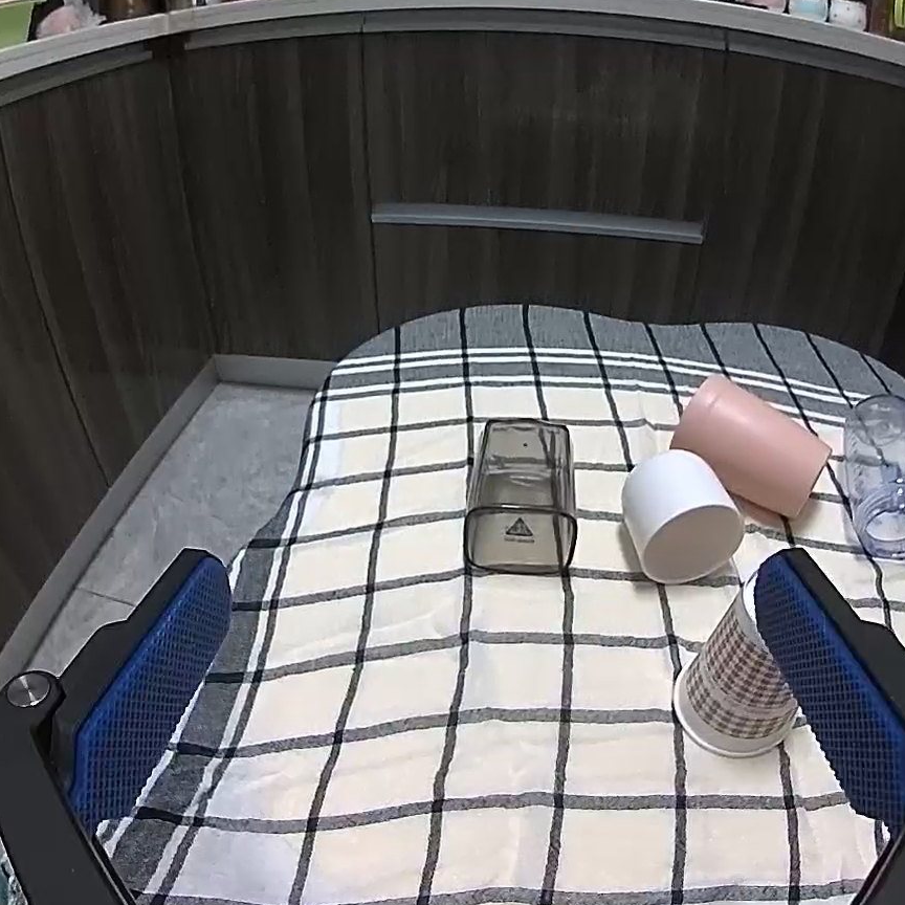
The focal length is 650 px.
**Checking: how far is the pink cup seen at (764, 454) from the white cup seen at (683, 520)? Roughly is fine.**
0.10 metres

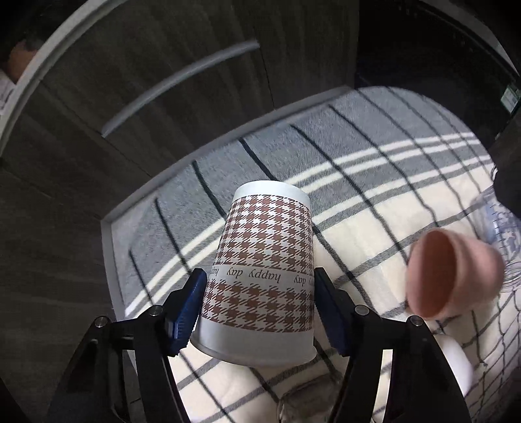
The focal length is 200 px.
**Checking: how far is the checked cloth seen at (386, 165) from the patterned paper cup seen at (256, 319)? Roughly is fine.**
0.20 metres

